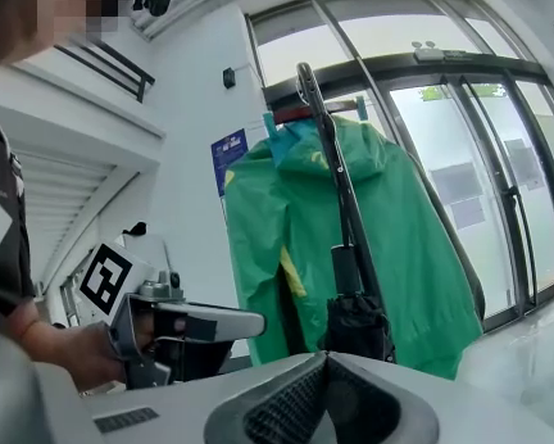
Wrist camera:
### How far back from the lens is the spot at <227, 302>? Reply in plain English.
About 1343 mm from the camera.

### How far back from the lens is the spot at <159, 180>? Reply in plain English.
About 1753 mm from the camera.

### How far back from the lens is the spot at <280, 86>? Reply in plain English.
About 1743 mm from the camera.

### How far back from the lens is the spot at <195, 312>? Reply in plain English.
About 164 mm from the camera.

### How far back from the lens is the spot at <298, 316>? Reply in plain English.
About 360 mm from the camera.

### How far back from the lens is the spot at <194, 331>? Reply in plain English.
About 159 mm from the camera.

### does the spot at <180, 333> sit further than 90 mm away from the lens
yes

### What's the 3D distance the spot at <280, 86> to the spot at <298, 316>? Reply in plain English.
About 2017 mm.

